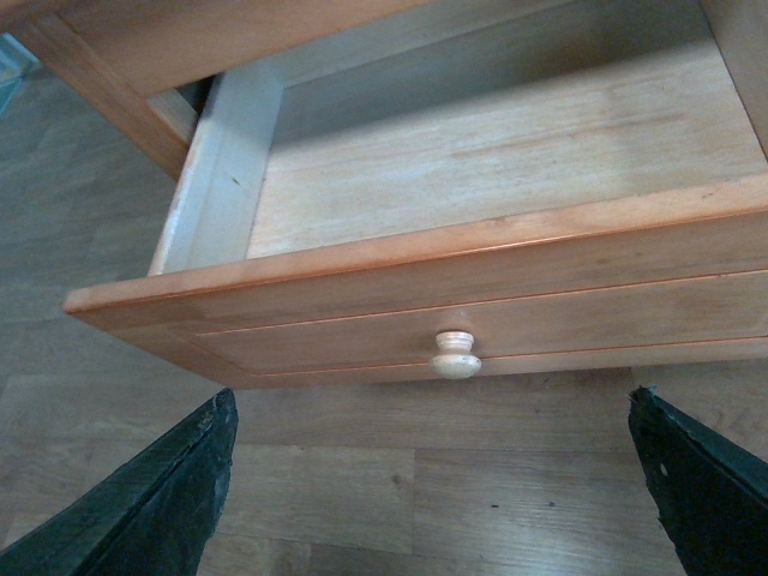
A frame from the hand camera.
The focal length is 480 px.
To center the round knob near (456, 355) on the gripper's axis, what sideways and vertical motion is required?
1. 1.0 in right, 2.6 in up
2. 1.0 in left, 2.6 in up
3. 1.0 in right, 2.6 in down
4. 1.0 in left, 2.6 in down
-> 3
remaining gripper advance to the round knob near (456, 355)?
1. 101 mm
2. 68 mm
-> 1
